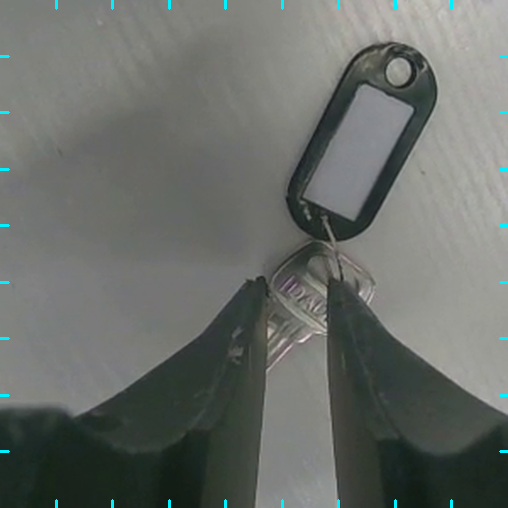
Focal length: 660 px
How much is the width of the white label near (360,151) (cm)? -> 1.3 centimeters
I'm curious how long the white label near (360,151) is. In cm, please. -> 2.9 centimeters
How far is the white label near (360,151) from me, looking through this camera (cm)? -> 15.3 centimeters
